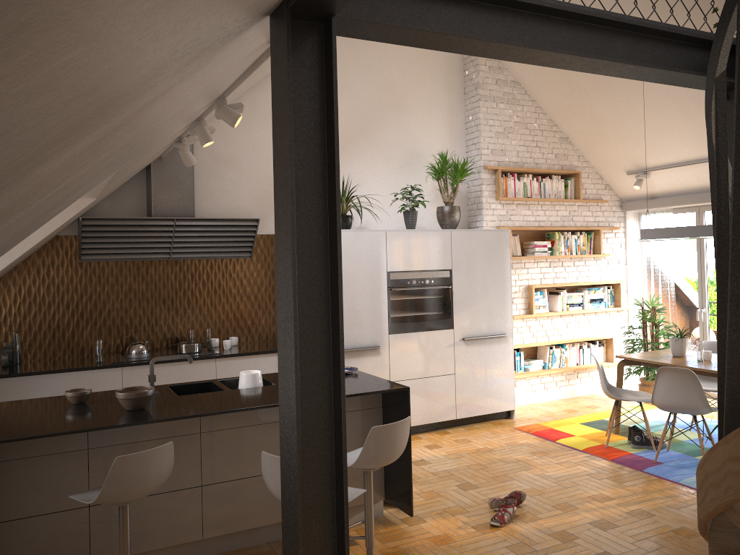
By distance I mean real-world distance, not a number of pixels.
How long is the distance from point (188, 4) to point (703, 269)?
25.7ft

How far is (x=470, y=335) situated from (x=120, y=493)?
4.21 metres

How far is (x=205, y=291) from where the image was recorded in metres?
6.09

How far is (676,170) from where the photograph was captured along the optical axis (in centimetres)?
720

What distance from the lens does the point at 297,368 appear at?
1607 millimetres

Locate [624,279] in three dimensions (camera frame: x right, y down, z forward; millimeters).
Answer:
(3256, 372, 8206)

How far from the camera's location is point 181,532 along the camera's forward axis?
3663mm

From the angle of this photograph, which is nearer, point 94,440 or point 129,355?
point 94,440

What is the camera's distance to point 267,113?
641 cm

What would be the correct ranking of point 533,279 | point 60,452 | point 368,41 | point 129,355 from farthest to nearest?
point 533,279 > point 368,41 > point 129,355 > point 60,452

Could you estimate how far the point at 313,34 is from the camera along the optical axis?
171cm

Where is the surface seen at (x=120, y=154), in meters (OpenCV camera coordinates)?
(-0.95, -0.37, 2.44)

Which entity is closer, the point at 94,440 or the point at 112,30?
the point at 112,30

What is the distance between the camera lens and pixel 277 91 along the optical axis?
1.68 metres

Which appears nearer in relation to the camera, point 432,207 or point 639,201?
point 432,207

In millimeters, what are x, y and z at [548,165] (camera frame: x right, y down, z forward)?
(2148, -1014, 7689)

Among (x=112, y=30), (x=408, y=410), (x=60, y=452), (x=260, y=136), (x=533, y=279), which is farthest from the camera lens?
(x=533, y=279)

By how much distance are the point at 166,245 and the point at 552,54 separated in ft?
14.7

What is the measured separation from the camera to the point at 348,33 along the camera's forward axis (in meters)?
1.81

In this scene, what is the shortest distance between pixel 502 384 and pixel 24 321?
455cm

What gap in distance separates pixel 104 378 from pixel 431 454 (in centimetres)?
281

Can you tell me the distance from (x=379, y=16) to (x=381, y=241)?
430 cm

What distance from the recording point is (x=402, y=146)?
7113 millimetres
